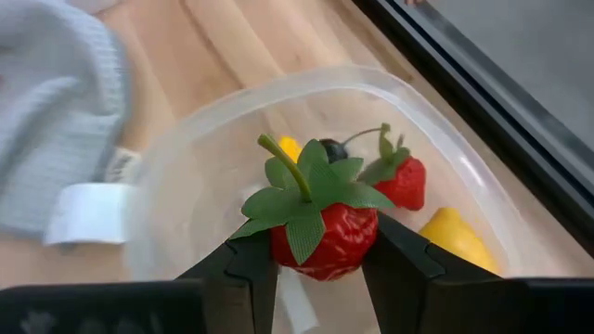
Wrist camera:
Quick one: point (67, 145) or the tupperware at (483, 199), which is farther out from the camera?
point (67, 145)
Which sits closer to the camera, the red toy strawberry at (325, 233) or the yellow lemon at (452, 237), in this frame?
the red toy strawberry
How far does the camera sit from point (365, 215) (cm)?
8.4 centimeters
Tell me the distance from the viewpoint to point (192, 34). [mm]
250 millimeters
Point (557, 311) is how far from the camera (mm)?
36 millimeters
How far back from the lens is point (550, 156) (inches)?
7.6 inches
